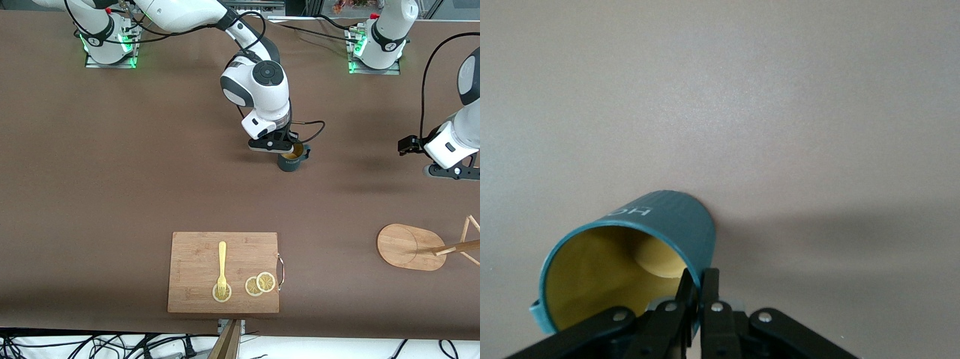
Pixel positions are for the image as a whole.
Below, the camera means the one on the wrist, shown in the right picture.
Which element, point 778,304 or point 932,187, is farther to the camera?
point 778,304

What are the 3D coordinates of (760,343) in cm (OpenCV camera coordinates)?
(1.4, 5.9, 10.5)

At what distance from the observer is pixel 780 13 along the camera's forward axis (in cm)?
21.2

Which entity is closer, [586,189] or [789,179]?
[789,179]

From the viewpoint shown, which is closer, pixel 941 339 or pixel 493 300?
pixel 941 339

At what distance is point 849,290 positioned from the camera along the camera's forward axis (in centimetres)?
21.8

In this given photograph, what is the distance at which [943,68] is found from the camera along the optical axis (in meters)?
0.196

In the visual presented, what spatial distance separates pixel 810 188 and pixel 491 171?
286mm

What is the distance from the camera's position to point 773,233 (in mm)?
226

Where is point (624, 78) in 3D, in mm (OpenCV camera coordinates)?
(-80, -84, 237)

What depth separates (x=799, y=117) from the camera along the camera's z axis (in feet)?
0.708

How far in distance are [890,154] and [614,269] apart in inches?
8.50

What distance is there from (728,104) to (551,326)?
17.9 cm

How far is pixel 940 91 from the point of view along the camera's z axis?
0.649 ft

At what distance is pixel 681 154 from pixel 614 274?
10.3cm

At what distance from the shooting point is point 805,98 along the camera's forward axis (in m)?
0.213

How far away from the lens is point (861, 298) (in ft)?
0.713
